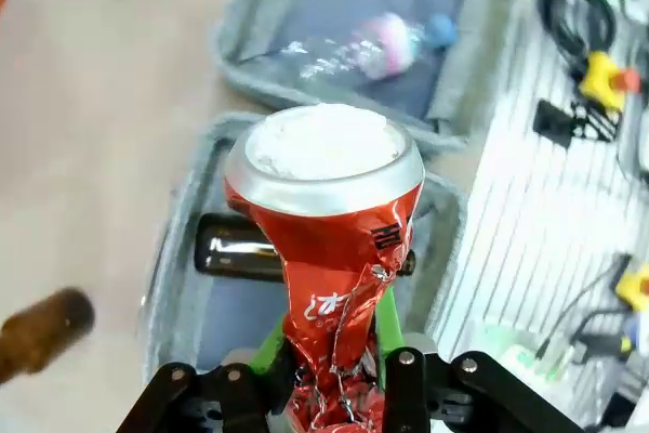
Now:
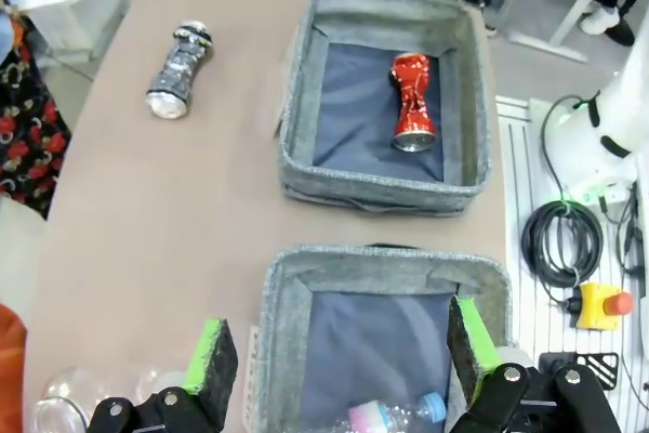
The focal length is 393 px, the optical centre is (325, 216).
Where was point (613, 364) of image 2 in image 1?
[615, 121]
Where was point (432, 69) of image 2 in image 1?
out of view
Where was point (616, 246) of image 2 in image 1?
[627, 53]
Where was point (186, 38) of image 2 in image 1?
out of view
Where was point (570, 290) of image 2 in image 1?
[577, 58]
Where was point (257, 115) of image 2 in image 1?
out of view
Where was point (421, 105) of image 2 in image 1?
out of view
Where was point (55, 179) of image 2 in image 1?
out of view
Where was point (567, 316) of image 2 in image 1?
[571, 80]
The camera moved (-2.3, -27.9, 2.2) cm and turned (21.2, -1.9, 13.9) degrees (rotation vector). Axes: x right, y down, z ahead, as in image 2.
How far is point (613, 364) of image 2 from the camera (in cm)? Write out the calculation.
In image 1: (615, 121)
Lens distortion: too large to triangulate
Estimated depth ≈ 42.8 cm
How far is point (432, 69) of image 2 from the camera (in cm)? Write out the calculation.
In image 1: out of view, so can't triangulate
Estimated depth ≈ 51.5 cm
